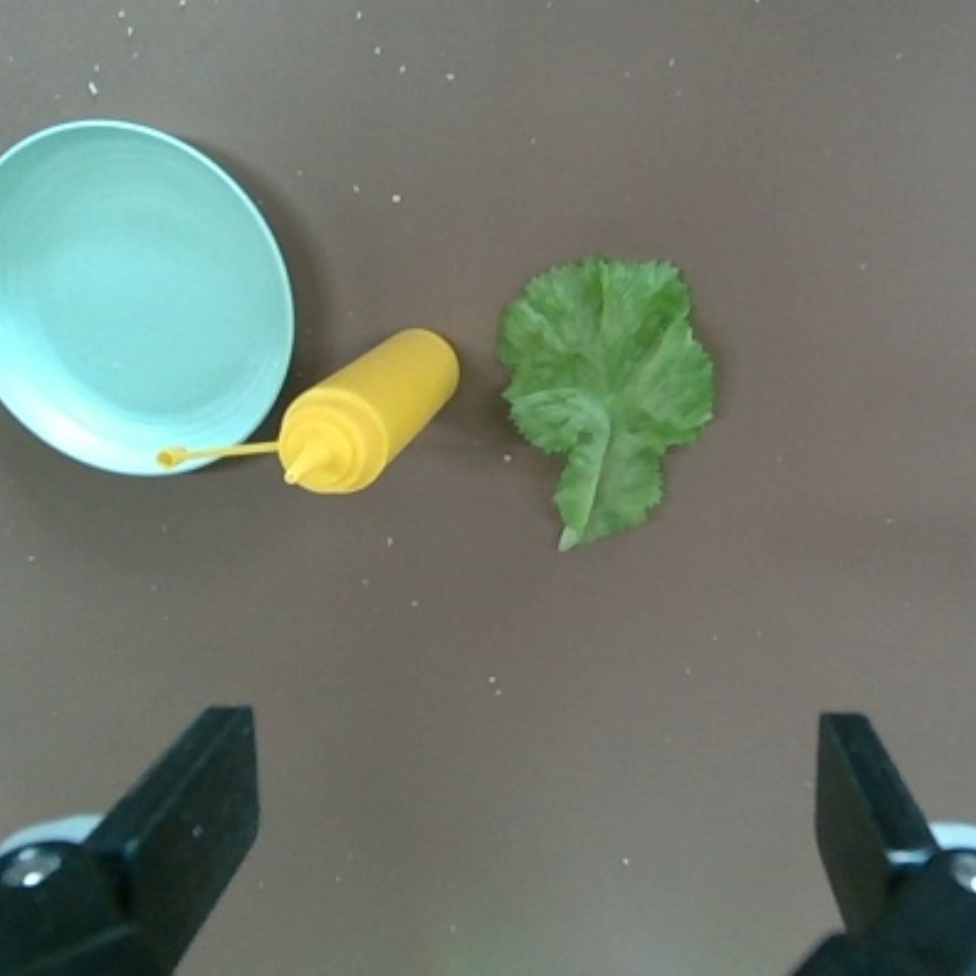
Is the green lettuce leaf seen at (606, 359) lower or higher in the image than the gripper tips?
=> Higher
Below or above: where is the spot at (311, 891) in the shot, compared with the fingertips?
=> Below
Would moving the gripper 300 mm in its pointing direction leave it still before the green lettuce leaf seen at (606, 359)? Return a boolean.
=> True
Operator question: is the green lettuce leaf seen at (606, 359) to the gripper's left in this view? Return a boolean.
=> False
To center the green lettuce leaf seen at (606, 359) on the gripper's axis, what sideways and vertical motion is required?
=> 13 mm right and 33 mm up
